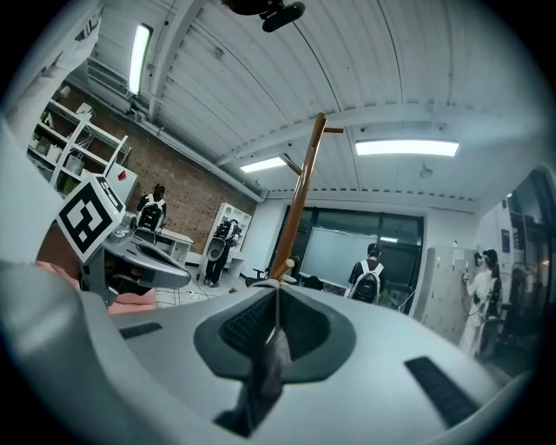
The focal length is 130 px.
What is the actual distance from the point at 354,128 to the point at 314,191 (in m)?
1.87

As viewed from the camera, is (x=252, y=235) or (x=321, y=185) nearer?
(x=321, y=185)

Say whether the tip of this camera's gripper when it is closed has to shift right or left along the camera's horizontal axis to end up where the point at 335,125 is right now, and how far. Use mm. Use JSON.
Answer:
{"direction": "right", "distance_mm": 618}

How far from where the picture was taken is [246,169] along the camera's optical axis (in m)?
2.36

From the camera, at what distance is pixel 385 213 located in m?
2.38

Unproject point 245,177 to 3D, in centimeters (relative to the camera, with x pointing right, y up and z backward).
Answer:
(-93.7, 119.3, -346.9)

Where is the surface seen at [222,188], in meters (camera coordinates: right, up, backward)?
(-1.502, 0.870, -3.278)

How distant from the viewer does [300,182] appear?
0.33 meters

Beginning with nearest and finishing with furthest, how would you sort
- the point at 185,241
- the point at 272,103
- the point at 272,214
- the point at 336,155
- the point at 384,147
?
the point at 384,147 → the point at 272,103 → the point at 336,155 → the point at 185,241 → the point at 272,214

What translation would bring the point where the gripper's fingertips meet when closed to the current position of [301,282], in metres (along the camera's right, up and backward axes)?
(0.537, -1.384, -2.782)

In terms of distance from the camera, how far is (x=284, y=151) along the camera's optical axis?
6.919 feet

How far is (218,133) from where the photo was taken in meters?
2.03

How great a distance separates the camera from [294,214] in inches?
12.15

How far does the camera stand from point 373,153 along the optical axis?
3.795 ft

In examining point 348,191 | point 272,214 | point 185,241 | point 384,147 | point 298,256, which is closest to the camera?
point 384,147

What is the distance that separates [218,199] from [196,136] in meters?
1.60

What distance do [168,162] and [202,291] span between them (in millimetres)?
2678

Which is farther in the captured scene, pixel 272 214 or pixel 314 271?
pixel 272 214

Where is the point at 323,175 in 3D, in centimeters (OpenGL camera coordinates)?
(86.2, 89.0, -240.4)

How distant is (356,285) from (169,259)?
164.8 centimetres

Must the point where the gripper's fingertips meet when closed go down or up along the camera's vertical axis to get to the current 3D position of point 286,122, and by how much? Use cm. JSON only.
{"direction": "up", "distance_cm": 139.3}

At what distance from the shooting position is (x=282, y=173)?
2771 mm

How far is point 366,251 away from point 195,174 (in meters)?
4.15

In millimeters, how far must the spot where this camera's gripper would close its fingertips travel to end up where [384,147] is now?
1624

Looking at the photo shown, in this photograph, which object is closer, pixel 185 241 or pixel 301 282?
pixel 185 241

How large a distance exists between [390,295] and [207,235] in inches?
167.99

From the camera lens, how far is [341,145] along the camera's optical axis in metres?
1.62
